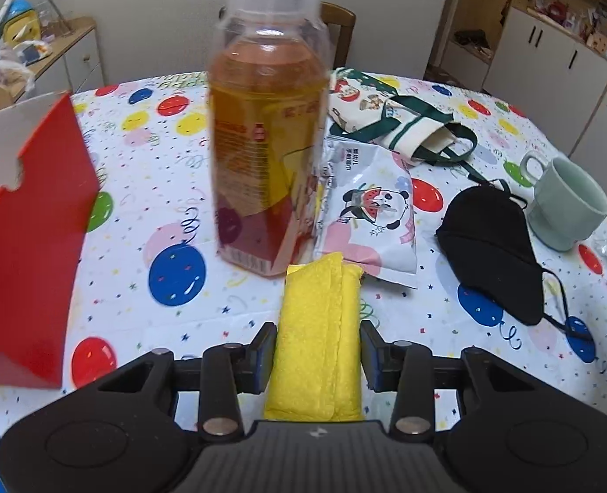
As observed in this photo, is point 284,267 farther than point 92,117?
No

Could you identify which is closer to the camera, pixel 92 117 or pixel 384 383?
pixel 384 383

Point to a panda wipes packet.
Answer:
(368, 208)

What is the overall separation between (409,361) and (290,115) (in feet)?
0.383

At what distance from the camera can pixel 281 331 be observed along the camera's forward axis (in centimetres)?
14.7

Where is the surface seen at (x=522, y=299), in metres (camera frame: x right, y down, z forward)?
(0.186, 0.045, 0.233)

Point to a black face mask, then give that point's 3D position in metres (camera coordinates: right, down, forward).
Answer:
(491,252), at (0.158, 0.005, 0.246)

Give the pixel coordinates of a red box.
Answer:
(26, 244)

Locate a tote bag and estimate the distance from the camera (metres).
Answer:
(400,120), 0.332 metres

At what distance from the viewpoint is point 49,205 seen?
7.26 inches

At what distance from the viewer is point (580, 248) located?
0.294 meters

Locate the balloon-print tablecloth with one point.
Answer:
[180, 318]

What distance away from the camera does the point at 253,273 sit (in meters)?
0.238

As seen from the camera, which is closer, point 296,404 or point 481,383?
point 481,383

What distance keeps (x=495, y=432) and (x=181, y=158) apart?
338 millimetres

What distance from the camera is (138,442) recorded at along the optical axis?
0.166 feet

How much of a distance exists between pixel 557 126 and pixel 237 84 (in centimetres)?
234.8

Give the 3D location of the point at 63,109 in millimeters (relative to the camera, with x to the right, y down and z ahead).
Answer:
(-194, -110, 194)

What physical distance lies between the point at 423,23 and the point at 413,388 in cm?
139.5

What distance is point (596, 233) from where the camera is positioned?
0.317 meters

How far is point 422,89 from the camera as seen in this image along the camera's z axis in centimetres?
49.1

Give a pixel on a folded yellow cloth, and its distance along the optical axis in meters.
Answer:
(315, 291), 0.157 meters

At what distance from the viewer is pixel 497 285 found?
23.5cm
